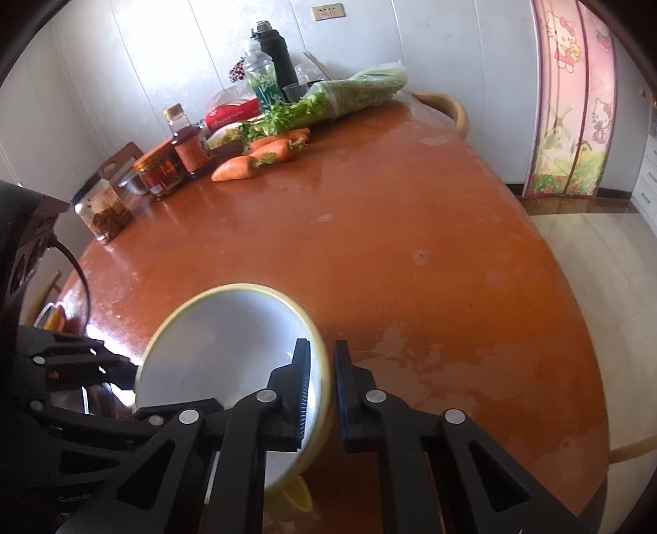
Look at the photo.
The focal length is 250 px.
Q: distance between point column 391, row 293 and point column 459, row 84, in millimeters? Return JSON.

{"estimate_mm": 1208}

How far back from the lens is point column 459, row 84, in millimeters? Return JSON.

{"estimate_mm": 754}

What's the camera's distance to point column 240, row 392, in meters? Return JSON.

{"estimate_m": 0.139}

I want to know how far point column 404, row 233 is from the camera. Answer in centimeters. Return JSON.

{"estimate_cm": 19.4}

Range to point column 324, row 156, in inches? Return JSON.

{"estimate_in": 12.4}

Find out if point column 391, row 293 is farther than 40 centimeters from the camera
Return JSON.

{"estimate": false}

